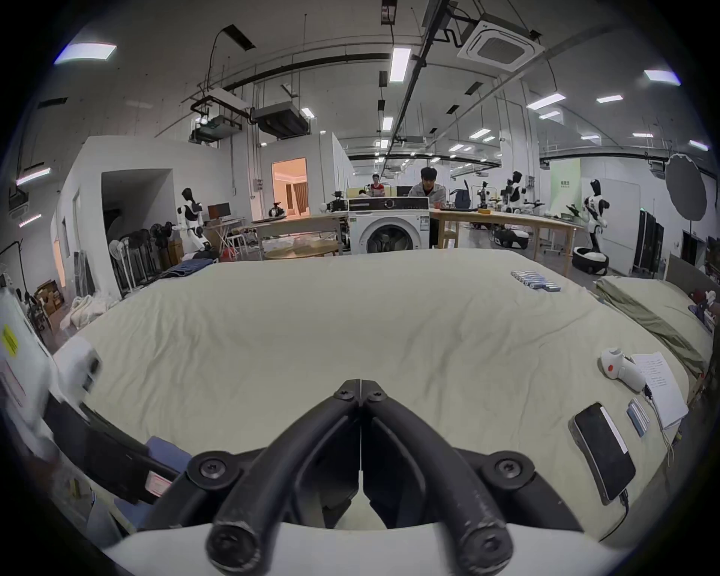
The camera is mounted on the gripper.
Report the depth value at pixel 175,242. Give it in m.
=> about 3.48 m
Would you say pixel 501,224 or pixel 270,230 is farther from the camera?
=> pixel 501,224
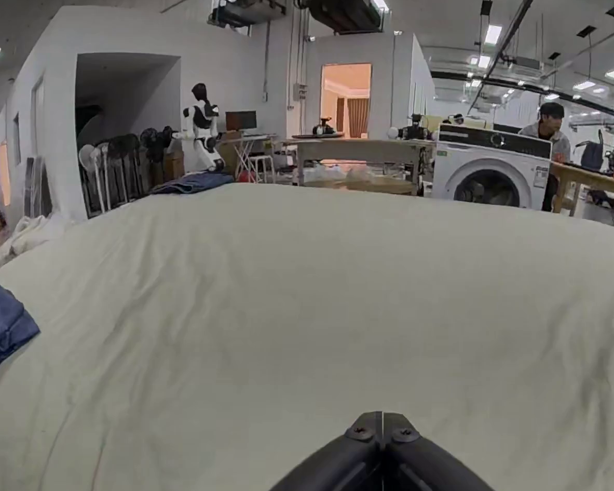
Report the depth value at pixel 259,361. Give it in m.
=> about 0.28 m
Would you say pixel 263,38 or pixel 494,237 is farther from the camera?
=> pixel 263,38
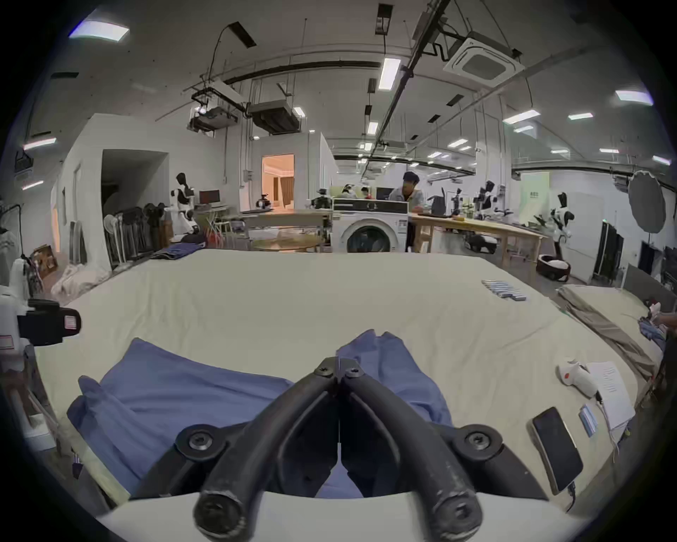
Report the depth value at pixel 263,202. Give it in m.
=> about 3.46 m
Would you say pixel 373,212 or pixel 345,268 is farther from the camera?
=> pixel 373,212
